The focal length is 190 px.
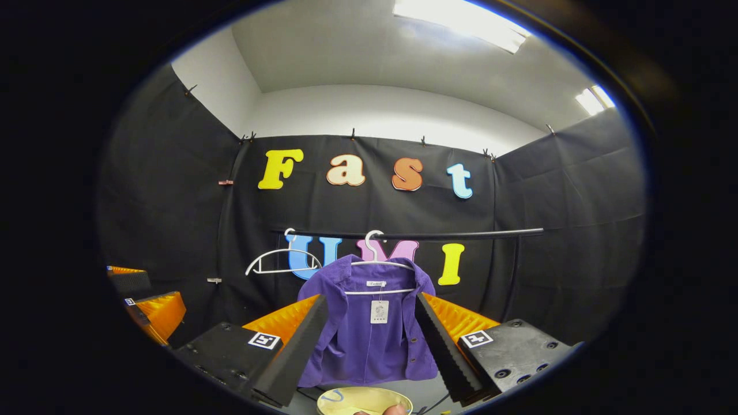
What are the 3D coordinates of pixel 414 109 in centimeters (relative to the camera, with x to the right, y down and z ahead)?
(45.3, -117.5, 156.9)

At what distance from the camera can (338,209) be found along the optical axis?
3.194ft

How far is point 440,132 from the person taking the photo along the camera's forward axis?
1457 mm

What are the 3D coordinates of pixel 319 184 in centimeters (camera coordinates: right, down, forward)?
(-28.1, -17.7, 99.2)

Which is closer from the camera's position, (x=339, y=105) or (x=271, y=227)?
(x=271, y=227)

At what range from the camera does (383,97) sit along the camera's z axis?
62.61 inches

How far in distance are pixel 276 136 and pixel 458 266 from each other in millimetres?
1498

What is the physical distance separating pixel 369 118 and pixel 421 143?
655 millimetres

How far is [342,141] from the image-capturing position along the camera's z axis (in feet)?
3.58

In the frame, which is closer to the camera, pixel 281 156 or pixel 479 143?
pixel 281 156

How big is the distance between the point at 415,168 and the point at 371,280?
2.785 ft

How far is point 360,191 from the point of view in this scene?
1013mm

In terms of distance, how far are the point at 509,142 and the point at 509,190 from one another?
1165 millimetres

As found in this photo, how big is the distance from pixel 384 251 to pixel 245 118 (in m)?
1.92

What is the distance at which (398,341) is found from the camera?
427mm

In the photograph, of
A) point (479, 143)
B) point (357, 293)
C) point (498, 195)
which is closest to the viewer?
point (357, 293)

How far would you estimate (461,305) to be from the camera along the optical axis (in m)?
0.93

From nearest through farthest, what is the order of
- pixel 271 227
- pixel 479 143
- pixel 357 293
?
1. pixel 357 293
2. pixel 271 227
3. pixel 479 143

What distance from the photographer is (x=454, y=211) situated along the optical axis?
1047mm

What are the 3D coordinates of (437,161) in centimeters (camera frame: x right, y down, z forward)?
(44.5, -37.5, 111.4)

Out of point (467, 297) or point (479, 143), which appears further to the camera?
point (479, 143)

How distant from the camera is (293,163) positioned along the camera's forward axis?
3.288 feet

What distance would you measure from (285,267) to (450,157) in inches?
50.63
